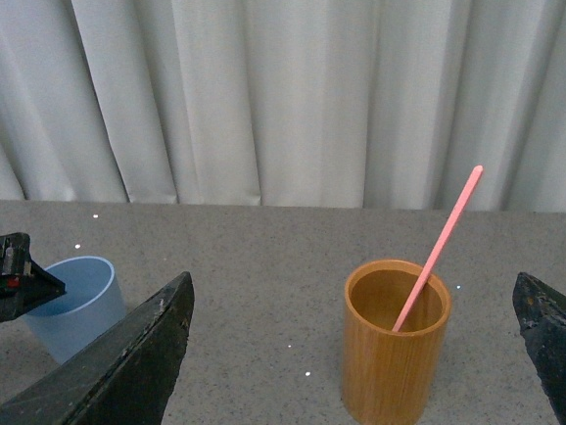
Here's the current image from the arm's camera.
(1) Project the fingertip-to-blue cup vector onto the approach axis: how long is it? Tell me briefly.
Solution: Looks like 15.0 cm.
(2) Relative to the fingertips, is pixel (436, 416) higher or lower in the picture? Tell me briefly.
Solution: In the picture, pixel (436, 416) appears lower than the fingertips.
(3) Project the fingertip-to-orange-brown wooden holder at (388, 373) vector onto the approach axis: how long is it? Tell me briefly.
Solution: Looks like 11.3 cm.
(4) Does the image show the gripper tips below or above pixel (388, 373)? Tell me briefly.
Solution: In the image, the gripper tips are above pixel (388, 373).
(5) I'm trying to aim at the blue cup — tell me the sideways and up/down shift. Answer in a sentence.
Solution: Go 21.4 cm to the left and 18.6 cm down.
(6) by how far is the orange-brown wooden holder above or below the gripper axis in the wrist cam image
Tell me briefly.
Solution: Roughly 19.8 cm down.
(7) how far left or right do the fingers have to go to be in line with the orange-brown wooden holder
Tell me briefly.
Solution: 4.9 cm to the right or so.
